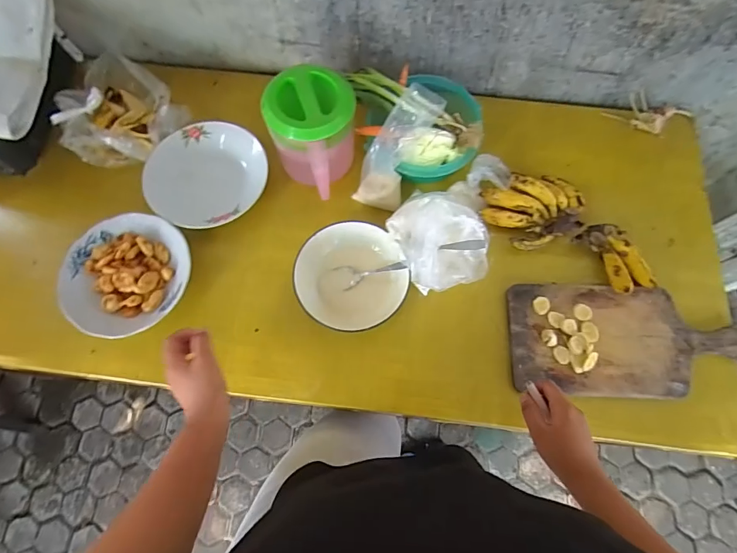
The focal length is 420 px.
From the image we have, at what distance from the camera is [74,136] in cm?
69.8

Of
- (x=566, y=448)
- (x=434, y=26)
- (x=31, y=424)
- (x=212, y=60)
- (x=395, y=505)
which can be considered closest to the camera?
(x=395, y=505)

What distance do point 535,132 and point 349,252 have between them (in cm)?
43.0

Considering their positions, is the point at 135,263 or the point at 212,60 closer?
the point at 135,263

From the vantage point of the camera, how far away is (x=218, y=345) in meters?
0.632

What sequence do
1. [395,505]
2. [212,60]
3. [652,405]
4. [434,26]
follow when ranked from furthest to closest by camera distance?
[212,60] > [434,26] > [652,405] > [395,505]

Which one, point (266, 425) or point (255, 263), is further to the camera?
point (266, 425)

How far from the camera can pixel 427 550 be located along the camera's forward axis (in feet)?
1.089

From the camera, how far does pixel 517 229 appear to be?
0.694 m

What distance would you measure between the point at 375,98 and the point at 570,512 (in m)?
0.646

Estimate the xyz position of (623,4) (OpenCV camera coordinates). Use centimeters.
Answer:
(39.1, -41.6, 64.0)

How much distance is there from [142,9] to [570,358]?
92.7 centimetres

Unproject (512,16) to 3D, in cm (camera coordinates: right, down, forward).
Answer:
(23.3, -41.9, 67.5)

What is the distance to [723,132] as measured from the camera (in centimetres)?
89.8

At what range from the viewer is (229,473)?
1.306 m

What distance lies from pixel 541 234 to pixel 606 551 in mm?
491

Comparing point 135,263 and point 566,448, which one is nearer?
point 566,448

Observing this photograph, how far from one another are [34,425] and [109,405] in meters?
0.238

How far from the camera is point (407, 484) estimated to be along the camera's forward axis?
355mm

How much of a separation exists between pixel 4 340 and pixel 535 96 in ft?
3.520

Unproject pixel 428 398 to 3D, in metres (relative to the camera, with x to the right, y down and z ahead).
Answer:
(0.088, 0.179, 0.616)

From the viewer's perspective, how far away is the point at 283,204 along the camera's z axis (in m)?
0.710

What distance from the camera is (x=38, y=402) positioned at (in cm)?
136.3
